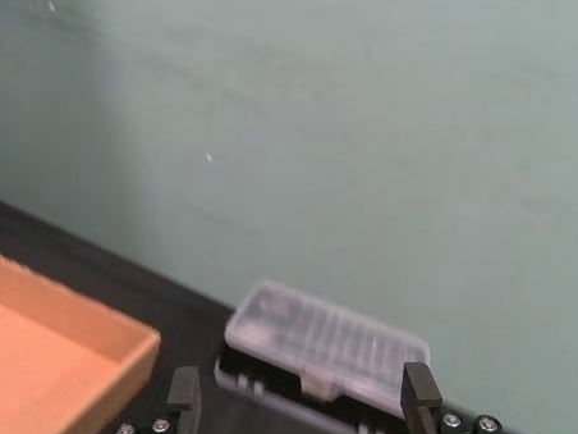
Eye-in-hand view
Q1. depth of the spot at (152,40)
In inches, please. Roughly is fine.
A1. The spot at (152,40) sits about 28 inches away.

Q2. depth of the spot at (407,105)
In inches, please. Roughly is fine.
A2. The spot at (407,105) sits about 25 inches away.

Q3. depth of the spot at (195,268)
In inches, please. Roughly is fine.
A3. The spot at (195,268) sits about 32 inches away.

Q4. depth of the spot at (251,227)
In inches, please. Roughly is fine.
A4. The spot at (251,227) sits about 30 inches away.

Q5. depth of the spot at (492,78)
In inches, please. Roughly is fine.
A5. The spot at (492,78) sits about 23 inches away.

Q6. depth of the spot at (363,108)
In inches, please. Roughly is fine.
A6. The spot at (363,108) sits about 26 inches away.

